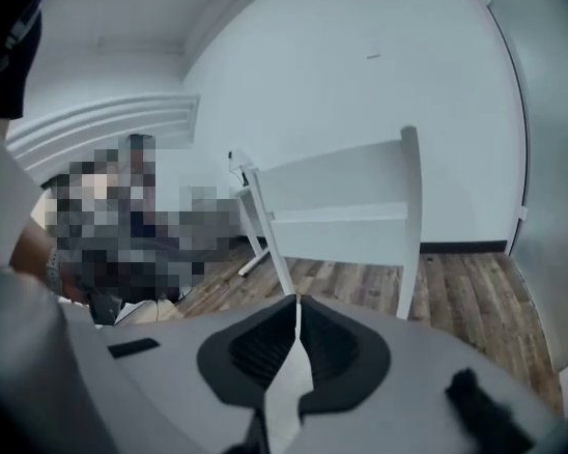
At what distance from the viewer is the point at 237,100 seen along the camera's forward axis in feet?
4.288

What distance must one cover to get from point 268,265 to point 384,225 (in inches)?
56.65

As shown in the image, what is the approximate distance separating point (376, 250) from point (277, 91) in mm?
1451

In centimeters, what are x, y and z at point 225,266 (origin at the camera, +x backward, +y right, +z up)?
(-181.9, -70.6, -48.2)

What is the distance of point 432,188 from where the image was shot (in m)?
0.777

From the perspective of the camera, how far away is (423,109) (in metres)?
0.588

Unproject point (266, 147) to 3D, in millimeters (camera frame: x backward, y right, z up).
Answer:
(-1394, -173, 758)

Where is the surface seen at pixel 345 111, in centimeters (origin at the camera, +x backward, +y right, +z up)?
(-88.1, 42.0, 80.9)

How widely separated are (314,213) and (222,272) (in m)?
1.233

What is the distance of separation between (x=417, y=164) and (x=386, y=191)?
0.222 feet

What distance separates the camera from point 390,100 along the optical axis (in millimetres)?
679

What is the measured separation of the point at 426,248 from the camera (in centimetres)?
94.8

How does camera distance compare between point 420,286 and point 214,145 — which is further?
point 214,145

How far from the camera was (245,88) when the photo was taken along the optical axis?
47.09 inches

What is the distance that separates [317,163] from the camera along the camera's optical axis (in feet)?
0.919

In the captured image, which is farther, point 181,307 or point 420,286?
point 181,307

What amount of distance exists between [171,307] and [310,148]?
203.0cm

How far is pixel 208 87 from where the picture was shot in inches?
55.88

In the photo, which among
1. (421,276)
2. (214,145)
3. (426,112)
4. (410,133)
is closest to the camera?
(410,133)

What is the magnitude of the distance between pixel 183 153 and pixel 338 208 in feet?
7.557

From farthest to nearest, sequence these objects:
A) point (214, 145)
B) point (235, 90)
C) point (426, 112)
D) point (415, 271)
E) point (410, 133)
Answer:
1. point (214, 145)
2. point (235, 90)
3. point (426, 112)
4. point (415, 271)
5. point (410, 133)

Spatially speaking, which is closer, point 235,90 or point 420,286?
point 420,286

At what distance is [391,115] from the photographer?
72.6 cm
